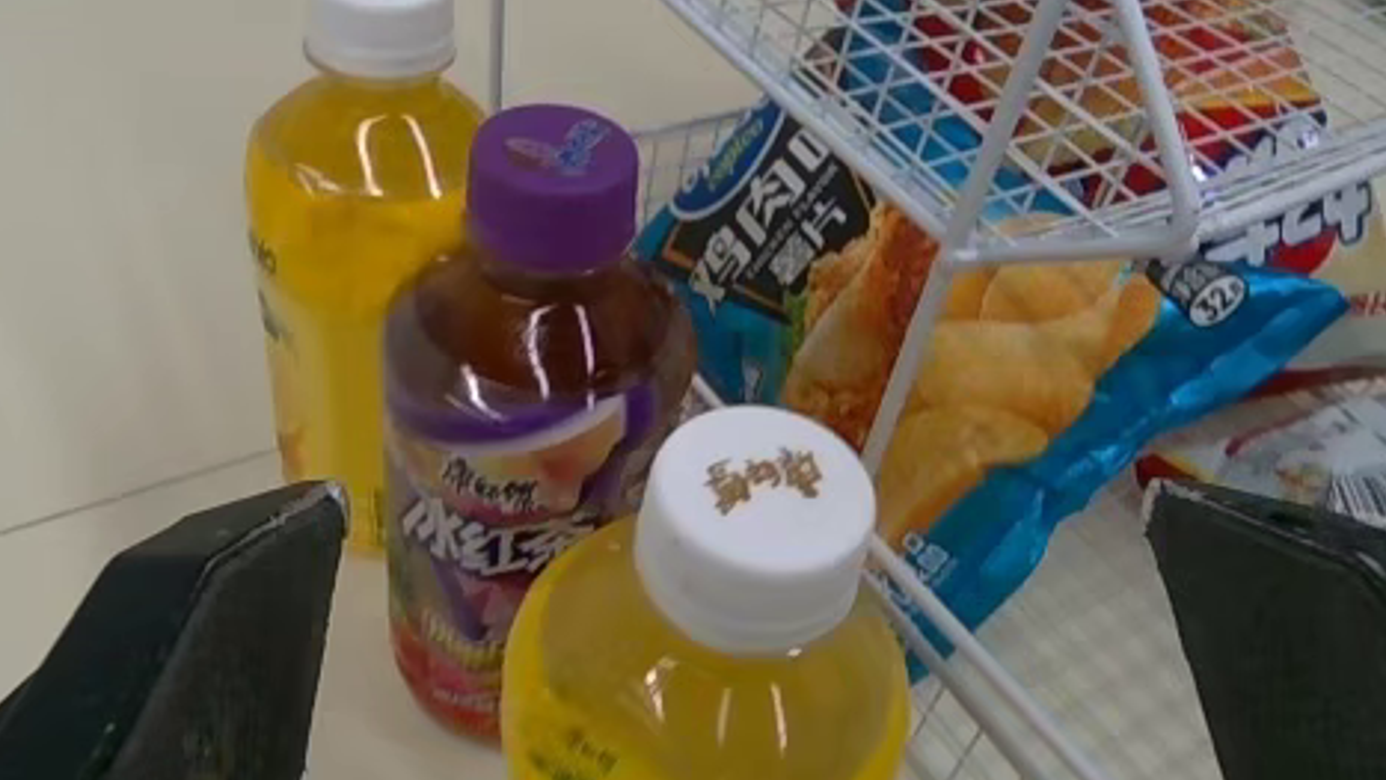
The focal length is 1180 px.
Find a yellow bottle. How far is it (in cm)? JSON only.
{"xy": [707, 677], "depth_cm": 15.8}
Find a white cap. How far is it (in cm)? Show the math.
Location: (758, 499)
Edge pixels: (726, 649), (782, 413)
Size in the image = sqrt((782 - 726)^2 + (649 - 413)^2) = 243 px
Physical size: about 3.4 cm
Depth = focal length * physical size / size in the image = 1180 * 3.4 / 243 = 16.5 cm
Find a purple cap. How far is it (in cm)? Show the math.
Location: (556, 167)
Edge pixels: (470, 182), (636, 195)
Size in the image = sqrt((636 - 470)^2 + (195 - 182)^2) = 167 px
Physical size: about 2.8 cm
Depth = focal length * physical size / size in the image = 1180 * 2.8 / 167 = 19.8 cm
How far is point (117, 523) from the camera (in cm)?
32.2
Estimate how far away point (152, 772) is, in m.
0.063
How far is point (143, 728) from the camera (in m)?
0.062
